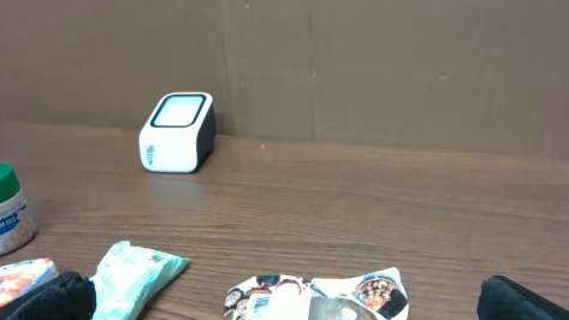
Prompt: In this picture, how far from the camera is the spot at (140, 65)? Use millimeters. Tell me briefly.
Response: Seen from the camera, the spot at (140, 65) lies at a depth of 712 mm.

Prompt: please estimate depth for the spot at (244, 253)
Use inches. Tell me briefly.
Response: The estimated depth of the spot at (244, 253) from the camera is 16 in.

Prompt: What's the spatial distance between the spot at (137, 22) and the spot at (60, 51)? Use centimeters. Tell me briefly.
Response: The spot at (137, 22) and the spot at (60, 51) are 20 cm apart.

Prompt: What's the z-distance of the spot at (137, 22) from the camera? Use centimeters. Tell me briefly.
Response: The spot at (137, 22) sits 68 cm from the camera.

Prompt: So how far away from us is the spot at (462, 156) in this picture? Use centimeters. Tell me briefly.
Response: The depth of the spot at (462, 156) is 57 cm.

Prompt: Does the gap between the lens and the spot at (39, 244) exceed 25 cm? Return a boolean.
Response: True

